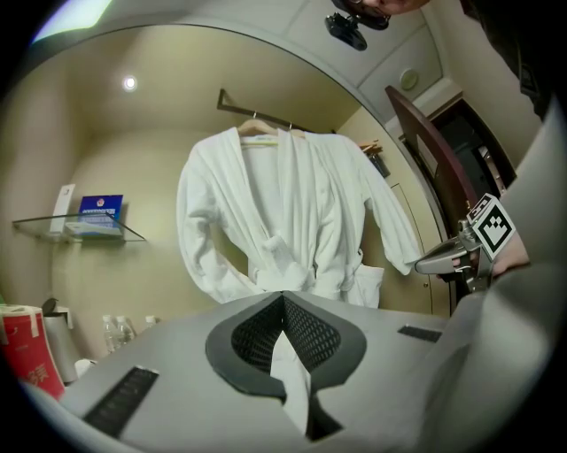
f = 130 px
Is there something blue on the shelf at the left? Yes, a blue item is standing on the shelf.
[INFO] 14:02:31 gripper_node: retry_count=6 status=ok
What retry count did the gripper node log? A retry count of 6.
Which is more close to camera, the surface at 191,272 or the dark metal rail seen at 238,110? the surface at 191,272
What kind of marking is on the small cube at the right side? It has a black-and-white blocky square pattern, like a tracking tag.
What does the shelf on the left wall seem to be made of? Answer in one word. Glass
